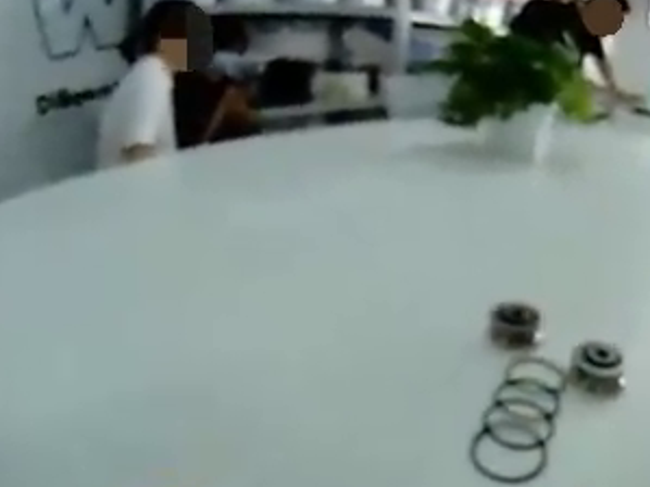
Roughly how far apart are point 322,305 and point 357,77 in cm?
252.9

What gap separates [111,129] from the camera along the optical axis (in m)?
1.254

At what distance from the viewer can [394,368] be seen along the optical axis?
1.012 ft

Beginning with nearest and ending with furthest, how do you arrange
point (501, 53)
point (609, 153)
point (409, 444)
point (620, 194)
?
point (409, 444) < point (620, 194) < point (501, 53) < point (609, 153)

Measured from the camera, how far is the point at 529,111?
34.49 inches

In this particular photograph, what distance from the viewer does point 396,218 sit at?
0.588 meters

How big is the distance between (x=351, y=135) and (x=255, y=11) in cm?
124.5

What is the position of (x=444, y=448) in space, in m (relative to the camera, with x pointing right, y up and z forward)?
(0.063, -0.116, 0.235)

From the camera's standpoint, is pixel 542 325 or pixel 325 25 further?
pixel 325 25

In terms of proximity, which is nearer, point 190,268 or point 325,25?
point 190,268

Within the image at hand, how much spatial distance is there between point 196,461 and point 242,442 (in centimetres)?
3.1

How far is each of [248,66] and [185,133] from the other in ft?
2.107

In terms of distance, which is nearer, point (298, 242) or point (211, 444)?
point (211, 444)

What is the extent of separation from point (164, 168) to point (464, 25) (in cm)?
71.7

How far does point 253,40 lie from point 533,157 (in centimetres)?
219.0

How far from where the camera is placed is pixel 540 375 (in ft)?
0.928

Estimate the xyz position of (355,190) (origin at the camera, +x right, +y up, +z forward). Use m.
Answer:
(0.046, 0.083, 0.722)

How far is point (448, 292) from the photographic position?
0.401 meters

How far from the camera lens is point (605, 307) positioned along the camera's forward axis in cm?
35.4

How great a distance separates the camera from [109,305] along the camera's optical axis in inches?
16.68

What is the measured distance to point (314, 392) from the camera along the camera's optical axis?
29.3 centimetres

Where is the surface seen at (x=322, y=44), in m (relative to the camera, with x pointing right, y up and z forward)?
(-0.076, 1.292, 2.847)

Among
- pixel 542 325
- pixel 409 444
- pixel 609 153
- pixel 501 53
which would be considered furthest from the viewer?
pixel 609 153
